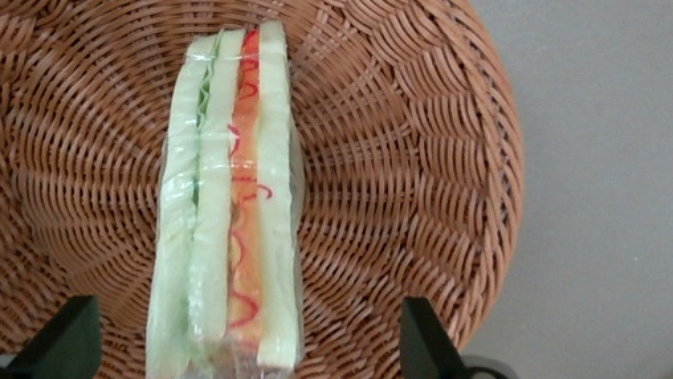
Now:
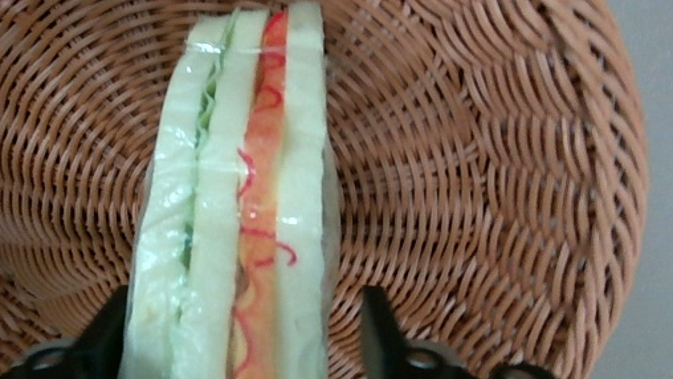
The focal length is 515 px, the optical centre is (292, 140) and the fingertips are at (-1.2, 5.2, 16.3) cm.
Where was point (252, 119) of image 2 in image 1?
[237, 104]
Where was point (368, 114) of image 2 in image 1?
[325, 104]
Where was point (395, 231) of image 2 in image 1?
[352, 195]
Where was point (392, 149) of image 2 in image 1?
[345, 129]
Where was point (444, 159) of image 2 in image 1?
[385, 136]
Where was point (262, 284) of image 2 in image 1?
[249, 211]
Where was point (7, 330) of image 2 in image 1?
[45, 300]
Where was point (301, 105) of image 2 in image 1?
[271, 92]
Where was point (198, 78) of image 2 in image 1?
[196, 79]
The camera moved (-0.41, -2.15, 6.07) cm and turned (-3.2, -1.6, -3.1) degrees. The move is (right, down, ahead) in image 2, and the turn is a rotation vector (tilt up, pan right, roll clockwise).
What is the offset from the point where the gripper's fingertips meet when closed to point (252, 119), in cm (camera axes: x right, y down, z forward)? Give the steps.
Same point in image 1: (237, 104)
Lens distortion: small
With the camera's turn undone = (237, 104) rotated by (3.2, 1.6, 3.1) degrees = (254, 73)
Parallax in y = 73 - 119 = -46 px
Pixels from centre = 73 - 140 = -67 px
Depth = (focal length × move down - pixels from centre × move ahead) / parallax = (515 × (-2.15) - (-67) × 6.07) / (-46) = (-1107.25 - (-406.69)) / (-46) = -700.56 / (-46) = 15.2 cm
Right of the camera = (x - centre x) × depth / focal length = (252 - 292) × 15.2 / 515 = -1.2 cm
Down from the camera = (y - centre y) × depth / focal length = (119 - 140) × 15.2 / 515 = -0.6 cm
Offset = (right, down, depth) - fingertips = (-1.2, -0.6, 15.2) - (-1.2, 5.2, 16.3) = (0.0, -5.8, -1.1) cm
Would closing now pinch that exact spot? no
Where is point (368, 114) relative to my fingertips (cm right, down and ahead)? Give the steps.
Same point in image 1: (325, 104)
Lens distortion: small
With the camera's turn undone = (325, 104) rotated by (3.2, 1.6, 3.1) degrees = (342, 77)
Parallax in y = 77 - 114 = -37 px
Pixels from centre = 77 - 140 = -63 px
Depth = (focal length × move down - pixels from centre × move ahead) / parallax = (515 × (-2.15) - (-63) × 6.07) / (-37) = (-1107.25 - (-382.41)) / (-37) = -724.84 / (-37) = 19.6 cm
Right of the camera = (x - centre x) × depth / focal length = (368 - 292) × 19.6 / 515 = 2.9 cm
Down from the camera = (y - centre y) × depth / focal length = (114 - 140) × 19.6 / 515 = -1.0 cm
Offset = (right, down, depth) - fingertips = (2.9, -1.0, 19.6) - (-1.2, 5.2, 16.3) = (4.1, -6.2, 3.3) cm
Would closing now pinch that exact spot? no
